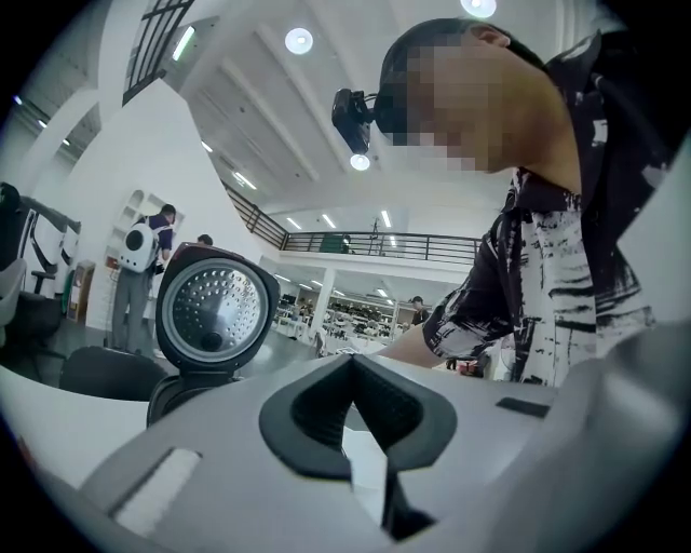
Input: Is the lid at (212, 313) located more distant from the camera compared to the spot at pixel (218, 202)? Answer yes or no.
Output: no
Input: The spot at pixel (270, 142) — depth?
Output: The spot at pixel (270, 142) lies at roughly 4.62 m from the camera.
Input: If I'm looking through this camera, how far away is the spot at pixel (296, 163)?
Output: Along the camera's viewing axis, the spot at pixel (296, 163) is 5.59 m out.
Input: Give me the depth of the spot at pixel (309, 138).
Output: The spot at pixel (309, 138) sits 4.57 m from the camera.
